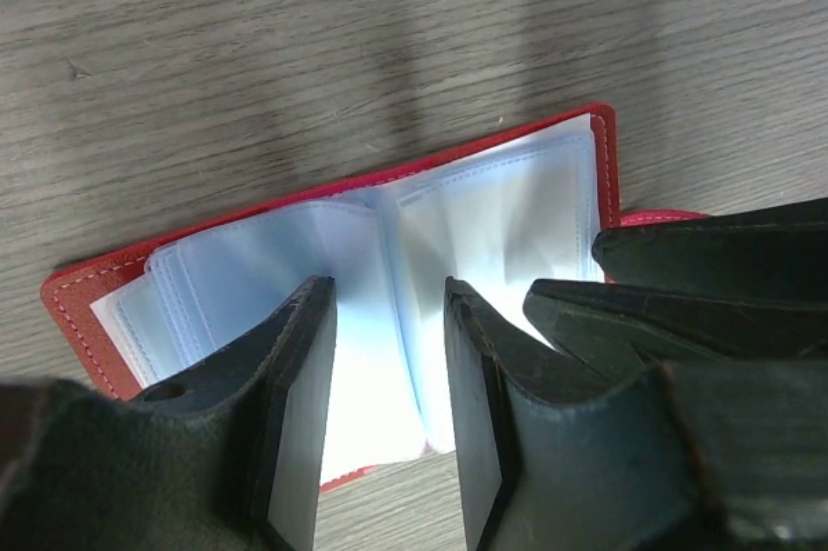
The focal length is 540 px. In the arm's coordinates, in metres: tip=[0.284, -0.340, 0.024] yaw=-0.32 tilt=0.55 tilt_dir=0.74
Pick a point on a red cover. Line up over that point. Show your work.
Red cover: pixel (71, 289)
Going straight down, the gripper lands at: (381, 278)
Error right in the image ~ -0.079 m
Error up in the image ~ 0.007 m, after correcting for the viewing angle (in raw pixels, the point is below the landing spot)
Image right, in the arm's axes = (cos(yaw), sin(yaw)) = (cos(-0.32), sin(-0.32)) = (0.949, -0.315)
Image up, in the arm's axes = (-sin(yaw), cos(yaw)) = (0.315, 0.949)
Move = error right * image right + error up * image up = -0.079 * (0.949, -0.315) + 0.007 * (0.315, 0.949) = (-0.073, 0.032) m
New position = tip + move = (0.284, -0.340) + (-0.073, 0.032) = (0.211, -0.308) m
Length of the move = sqrt((-0.073)**2 + 0.032**2) = 0.080 m
Lined up already (within 0.02 m)? 0.080 >= 0.02, so no
